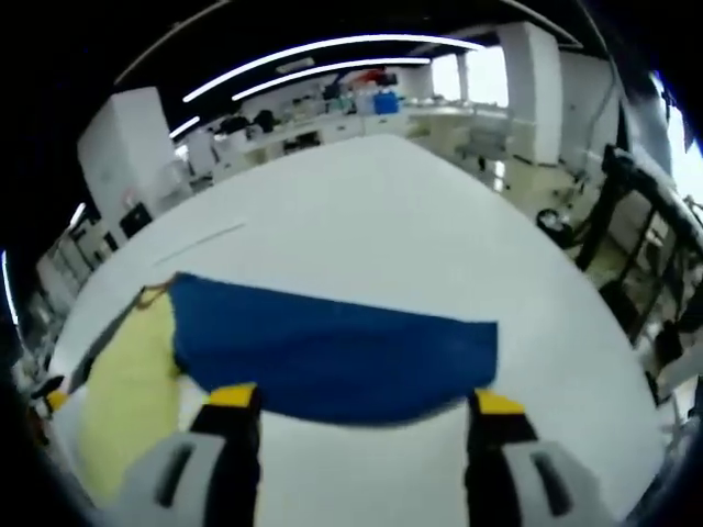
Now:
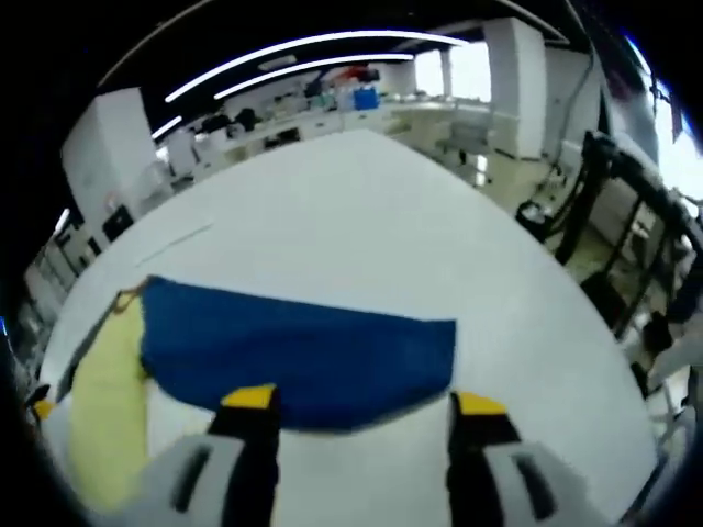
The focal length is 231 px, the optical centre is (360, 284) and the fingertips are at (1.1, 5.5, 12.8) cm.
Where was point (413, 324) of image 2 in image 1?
[456, 325]
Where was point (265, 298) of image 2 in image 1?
[306, 297]
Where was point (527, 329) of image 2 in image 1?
[551, 332]
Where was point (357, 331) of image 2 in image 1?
[401, 330]
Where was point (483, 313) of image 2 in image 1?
[506, 315]
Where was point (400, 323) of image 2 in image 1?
[442, 324]
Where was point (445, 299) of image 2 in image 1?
[470, 301]
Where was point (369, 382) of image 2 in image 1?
[412, 380]
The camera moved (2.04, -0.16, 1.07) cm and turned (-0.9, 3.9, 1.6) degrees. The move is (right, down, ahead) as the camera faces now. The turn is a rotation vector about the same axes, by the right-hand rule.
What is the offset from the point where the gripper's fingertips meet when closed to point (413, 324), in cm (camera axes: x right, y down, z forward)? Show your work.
In image 1: (456, 325)
Lens distortion: too large to triangulate
Depth ≈ 16.4 cm
Right of the camera = (x - centre x) × depth / focal length = (413 - 360) × 16.4 / 231 = 3.8 cm
Down from the camera = (y - centre y) × depth / focal length = (324 - 284) × 16.4 / 231 = 2.8 cm
Offset = (right, down, depth) - fingertips = (3.8, 2.8, 16.4) - (1.1, 5.5, 12.8) = (2.7, -2.7, 3.6) cm
Would the fingertips close on that exact spot? no
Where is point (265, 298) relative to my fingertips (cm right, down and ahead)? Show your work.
In image 1: (306, 297)
Lens distortion: too large to triangulate
Depth ≈ 20.7 cm
Right of the camera ≈ -9.1 cm
Down from the camera ≈ 1.3 cm
Offset = (right, down, depth) - fingertips = (-9.1, 1.3, 20.7) - (1.1, 5.5, 12.8) = (-10.2, -4.2, 7.9) cm
Would the fingertips close on that exact spot? no
